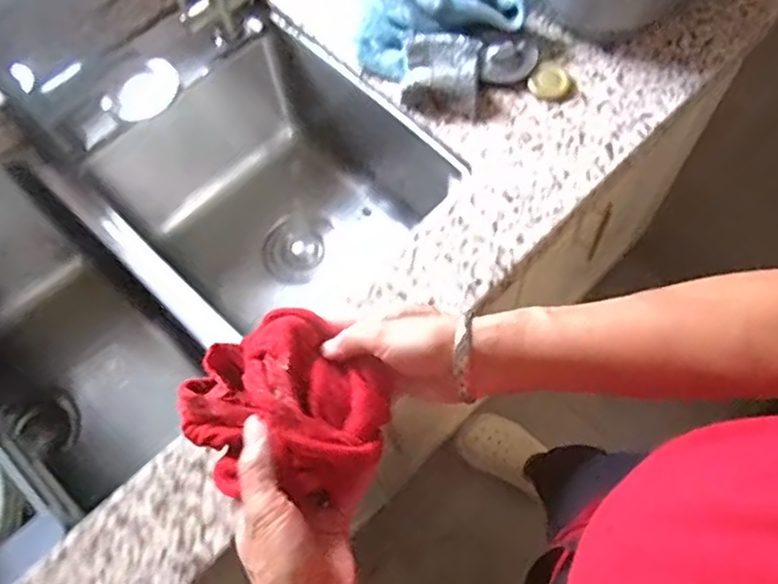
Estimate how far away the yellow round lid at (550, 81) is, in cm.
76.3
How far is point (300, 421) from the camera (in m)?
0.41
